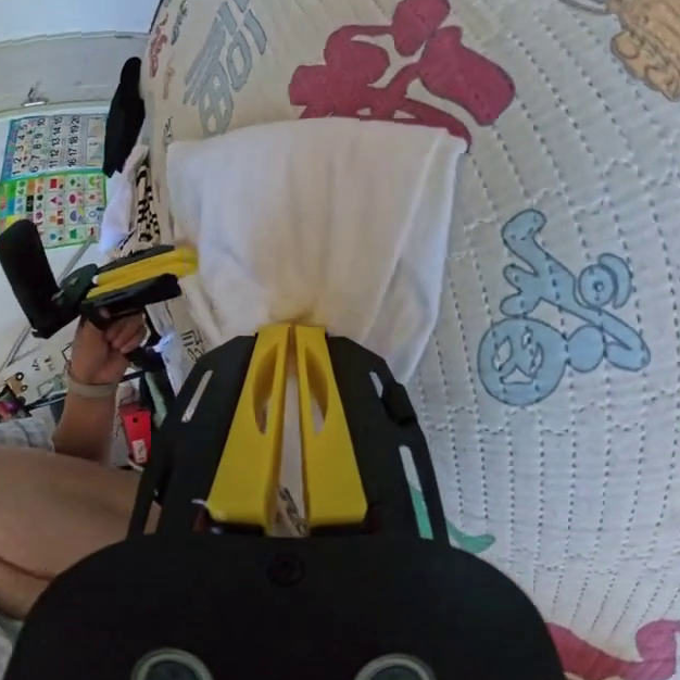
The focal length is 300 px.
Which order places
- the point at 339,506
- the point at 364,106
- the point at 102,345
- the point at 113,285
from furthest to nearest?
the point at 102,345 → the point at 113,285 → the point at 364,106 → the point at 339,506

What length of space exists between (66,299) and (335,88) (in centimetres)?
27.2

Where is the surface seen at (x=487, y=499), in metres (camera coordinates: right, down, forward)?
(0.071, 0.073, 0.125)

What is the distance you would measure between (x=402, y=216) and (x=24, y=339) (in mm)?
1851

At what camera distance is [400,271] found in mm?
132

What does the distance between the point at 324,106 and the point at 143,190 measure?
479 mm

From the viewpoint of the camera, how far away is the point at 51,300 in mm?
194

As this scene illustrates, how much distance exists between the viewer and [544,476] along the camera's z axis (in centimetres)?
10.3

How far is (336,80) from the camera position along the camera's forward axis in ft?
0.422

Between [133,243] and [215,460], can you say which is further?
[133,243]

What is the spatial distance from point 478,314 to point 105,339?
0.324 m

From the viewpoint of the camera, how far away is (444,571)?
0.047 m

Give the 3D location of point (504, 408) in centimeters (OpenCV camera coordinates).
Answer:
(6.7, 2.7, 11.4)

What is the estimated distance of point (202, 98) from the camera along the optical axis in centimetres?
23.3

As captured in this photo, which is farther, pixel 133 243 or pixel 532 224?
pixel 133 243

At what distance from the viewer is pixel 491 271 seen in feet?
0.351

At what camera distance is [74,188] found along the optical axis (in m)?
1.179

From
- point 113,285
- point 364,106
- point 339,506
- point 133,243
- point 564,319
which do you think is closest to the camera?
point 339,506

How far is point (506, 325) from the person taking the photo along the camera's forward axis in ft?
0.353

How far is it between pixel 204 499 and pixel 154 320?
50.4 centimetres

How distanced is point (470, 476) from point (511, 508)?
0.025 m

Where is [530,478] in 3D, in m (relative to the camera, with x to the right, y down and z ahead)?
(0.082, 0.057, 0.108)
